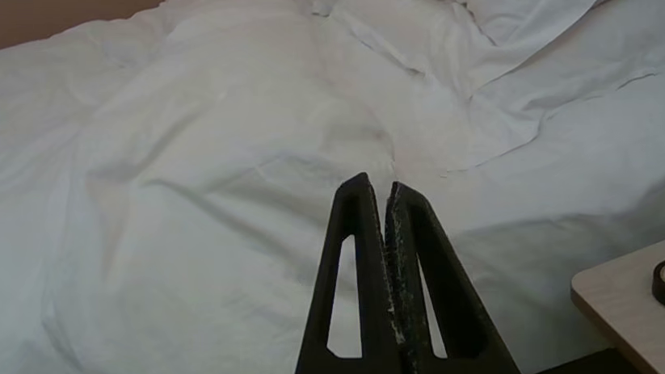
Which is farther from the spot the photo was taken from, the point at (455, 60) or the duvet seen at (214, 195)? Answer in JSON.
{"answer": "point at (455, 60)"}

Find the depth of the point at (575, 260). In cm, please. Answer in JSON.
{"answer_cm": 53.6}

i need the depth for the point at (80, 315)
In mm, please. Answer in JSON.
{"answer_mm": 410}

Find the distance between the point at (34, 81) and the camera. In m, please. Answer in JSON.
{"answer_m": 1.262}

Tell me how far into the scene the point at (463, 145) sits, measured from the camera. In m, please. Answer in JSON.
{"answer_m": 0.583}

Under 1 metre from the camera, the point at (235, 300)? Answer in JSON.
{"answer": true}

